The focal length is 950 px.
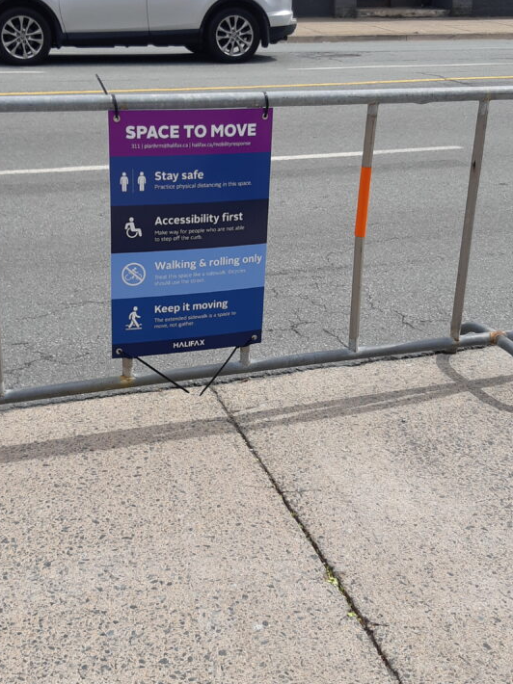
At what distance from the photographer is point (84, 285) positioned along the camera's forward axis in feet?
18.4

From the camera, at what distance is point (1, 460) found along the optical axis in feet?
11.9

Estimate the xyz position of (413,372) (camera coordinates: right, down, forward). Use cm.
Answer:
(74, 14, 452)

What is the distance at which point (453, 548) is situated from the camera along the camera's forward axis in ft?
10.5

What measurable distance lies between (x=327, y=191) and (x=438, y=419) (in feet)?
13.1

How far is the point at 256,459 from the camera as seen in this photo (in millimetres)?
3717

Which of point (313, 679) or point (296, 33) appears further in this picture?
point (296, 33)

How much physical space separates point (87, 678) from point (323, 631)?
2.26 feet

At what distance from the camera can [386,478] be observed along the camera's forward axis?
11.8 feet

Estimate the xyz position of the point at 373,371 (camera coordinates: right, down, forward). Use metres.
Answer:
(0.55, 0.14, 4.54)

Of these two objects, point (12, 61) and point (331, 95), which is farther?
point (12, 61)

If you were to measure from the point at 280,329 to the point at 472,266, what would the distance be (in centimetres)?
178

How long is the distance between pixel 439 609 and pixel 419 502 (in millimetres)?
583

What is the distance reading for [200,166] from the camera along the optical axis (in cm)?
360

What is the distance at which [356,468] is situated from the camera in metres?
3.67

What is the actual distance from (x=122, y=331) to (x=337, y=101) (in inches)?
51.2

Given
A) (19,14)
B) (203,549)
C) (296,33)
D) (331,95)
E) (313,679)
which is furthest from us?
(296,33)

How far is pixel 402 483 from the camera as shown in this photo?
3582 mm

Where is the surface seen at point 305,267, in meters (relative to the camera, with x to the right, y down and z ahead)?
(0.31, -0.47, 6.04)

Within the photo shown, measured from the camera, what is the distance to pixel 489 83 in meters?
13.2

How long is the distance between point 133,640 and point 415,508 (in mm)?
1170

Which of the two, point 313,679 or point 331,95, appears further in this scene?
point 331,95

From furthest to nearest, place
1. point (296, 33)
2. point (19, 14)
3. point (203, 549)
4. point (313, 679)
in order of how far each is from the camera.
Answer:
point (296, 33) > point (19, 14) > point (203, 549) > point (313, 679)
